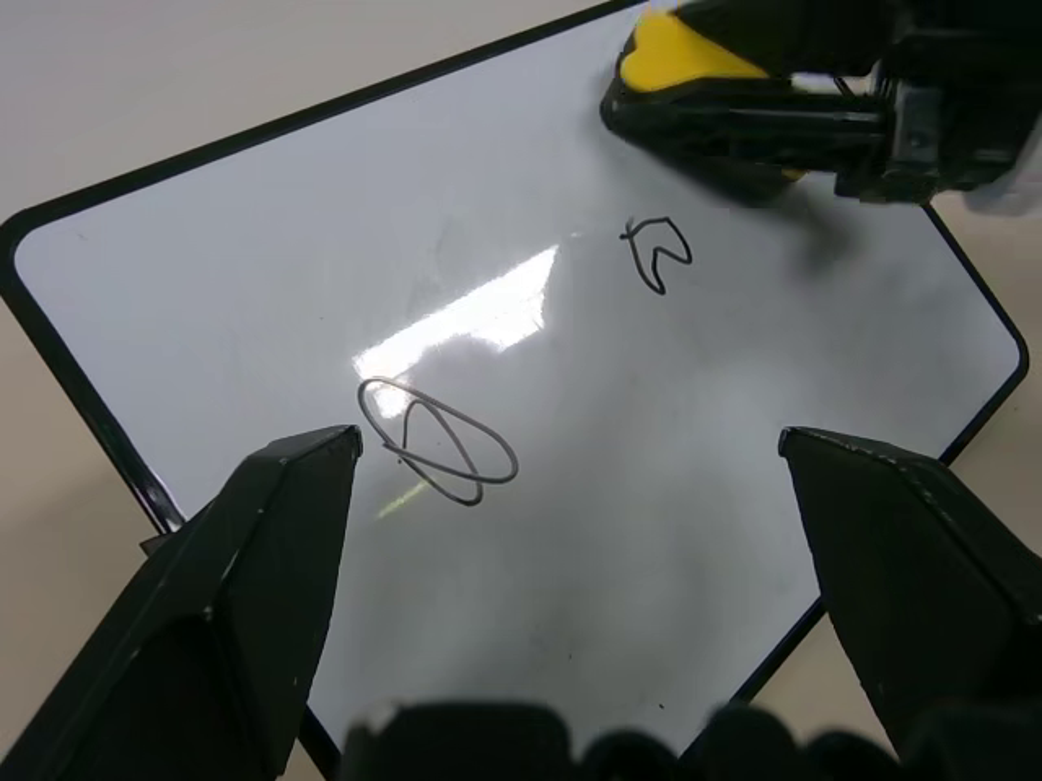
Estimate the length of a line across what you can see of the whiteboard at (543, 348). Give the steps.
Physical size ≈ 17.4 cm
Opposite edges: (374, 102), (759, 663)
Size in the image = √((759 − 374)² + (663 − 102)²) = 680 px
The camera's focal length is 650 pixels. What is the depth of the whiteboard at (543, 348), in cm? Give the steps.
Depth = focal length × physical size / size in the image = 650 × 17.4 / 680 = 16.6 cm
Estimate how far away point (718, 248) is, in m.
0.20
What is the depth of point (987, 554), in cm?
6.4
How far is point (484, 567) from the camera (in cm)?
14.3
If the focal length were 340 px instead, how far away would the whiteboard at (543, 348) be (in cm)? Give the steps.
Depth = focal length × physical size / size in the image = 340 × 17.4 / 680 = 8.7 cm
